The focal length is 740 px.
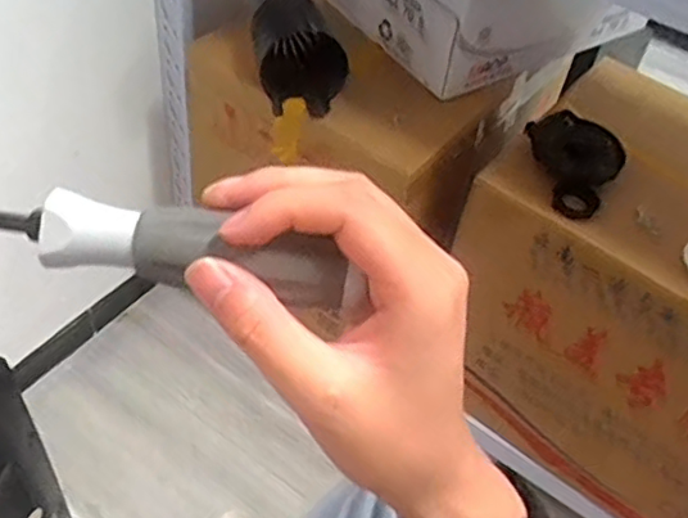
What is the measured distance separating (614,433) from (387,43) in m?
0.65

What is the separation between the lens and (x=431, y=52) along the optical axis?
1059 mm

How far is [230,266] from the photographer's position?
0.24 metres

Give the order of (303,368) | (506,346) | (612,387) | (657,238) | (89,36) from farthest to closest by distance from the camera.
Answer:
(89,36), (506,346), (612,387), (657,238), (303,368)

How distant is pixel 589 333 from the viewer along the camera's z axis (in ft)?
3.16

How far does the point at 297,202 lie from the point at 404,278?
4.2 centimetres

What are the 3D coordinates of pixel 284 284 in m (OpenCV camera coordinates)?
(-0.020, 0.009, 0.250)

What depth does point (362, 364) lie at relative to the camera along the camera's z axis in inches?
9.56

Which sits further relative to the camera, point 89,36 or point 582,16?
point 89,36

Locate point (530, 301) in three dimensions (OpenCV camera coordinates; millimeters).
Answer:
(254, 58, 1007)

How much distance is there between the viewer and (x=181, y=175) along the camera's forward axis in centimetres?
134.7

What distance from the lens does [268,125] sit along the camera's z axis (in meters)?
1.07

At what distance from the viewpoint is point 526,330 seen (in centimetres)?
104.6

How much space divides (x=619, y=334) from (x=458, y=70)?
1.378ft

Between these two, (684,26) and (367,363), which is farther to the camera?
(684,26)

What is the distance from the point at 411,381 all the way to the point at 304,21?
0.88m

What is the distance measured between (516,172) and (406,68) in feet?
0.95

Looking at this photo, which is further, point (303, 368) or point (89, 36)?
point (89, 36)

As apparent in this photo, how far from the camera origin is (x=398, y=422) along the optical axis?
0.25 metres

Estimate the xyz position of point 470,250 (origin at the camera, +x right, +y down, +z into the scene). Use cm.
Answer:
(17.8, -1.3, 104.1)

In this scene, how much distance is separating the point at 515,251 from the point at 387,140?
0.733 feet

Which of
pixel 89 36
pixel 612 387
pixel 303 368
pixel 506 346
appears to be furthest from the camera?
pixel 89 36

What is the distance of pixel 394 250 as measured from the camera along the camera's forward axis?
0.785 feet
